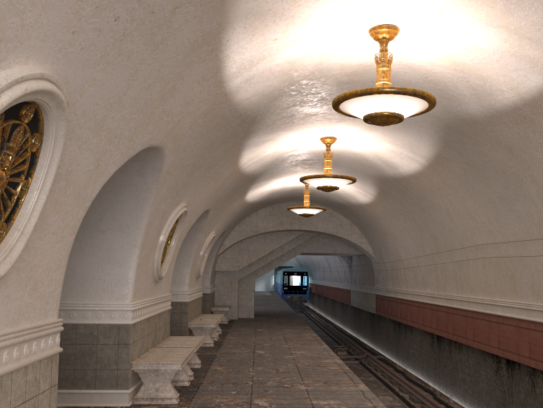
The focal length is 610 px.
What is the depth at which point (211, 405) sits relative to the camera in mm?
7396

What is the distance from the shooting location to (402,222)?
14752mm

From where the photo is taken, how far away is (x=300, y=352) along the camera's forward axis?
1254 cm

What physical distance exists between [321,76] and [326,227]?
13169 mm

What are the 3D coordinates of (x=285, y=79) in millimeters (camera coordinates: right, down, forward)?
(165, -1428, 7058)

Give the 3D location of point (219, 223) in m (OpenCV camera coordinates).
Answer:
(-1.29, 0.49, 15.35)

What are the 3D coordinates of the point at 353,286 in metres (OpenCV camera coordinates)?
(3.48, 3.46, 25.58)

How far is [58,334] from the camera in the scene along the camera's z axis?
4.76 metres

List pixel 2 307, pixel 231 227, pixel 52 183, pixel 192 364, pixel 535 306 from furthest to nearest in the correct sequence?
1. pixel 231 227
2. pixel 192 364
3. pixel 535 306
4. pixel 52 183
5. pixel 2 307

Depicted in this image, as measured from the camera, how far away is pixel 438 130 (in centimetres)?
875

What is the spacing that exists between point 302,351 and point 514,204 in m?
5.81

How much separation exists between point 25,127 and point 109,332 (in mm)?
4586

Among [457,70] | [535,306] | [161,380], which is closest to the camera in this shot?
[457,70]

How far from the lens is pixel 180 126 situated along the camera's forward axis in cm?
628

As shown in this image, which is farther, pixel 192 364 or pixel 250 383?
pixel 192 364

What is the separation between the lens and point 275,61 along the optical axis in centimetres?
631

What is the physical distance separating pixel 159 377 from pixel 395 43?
189 inches

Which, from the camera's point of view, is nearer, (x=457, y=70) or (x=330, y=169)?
(x=457, y=70)

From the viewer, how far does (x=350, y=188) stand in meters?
15.5

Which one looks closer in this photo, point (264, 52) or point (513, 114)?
point (264, 52)

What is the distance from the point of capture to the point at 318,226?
2024cm

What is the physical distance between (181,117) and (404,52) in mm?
2499

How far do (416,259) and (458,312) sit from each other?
303 cm
